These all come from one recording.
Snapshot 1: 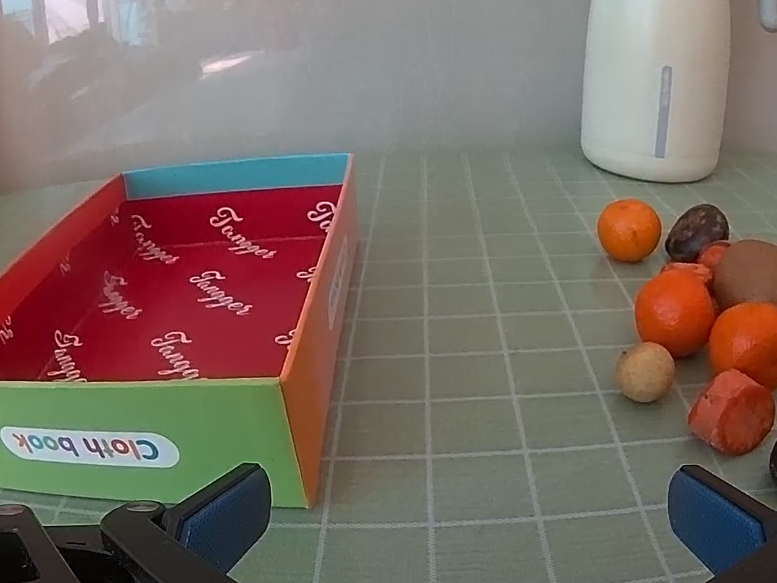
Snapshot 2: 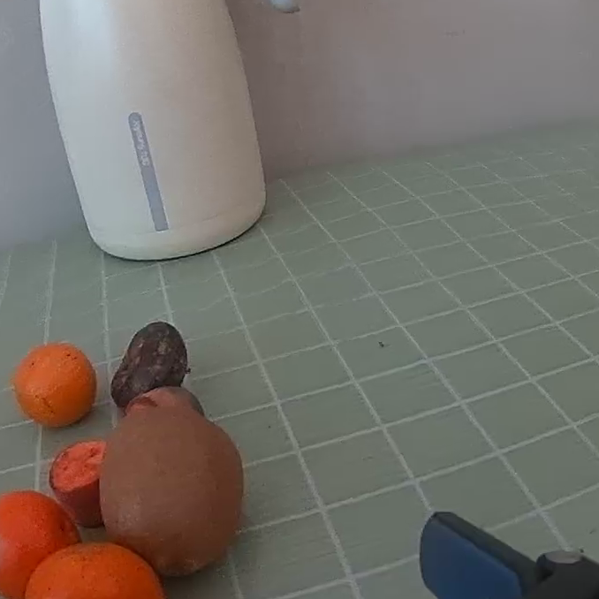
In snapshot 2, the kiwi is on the left.
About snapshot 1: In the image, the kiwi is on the right.
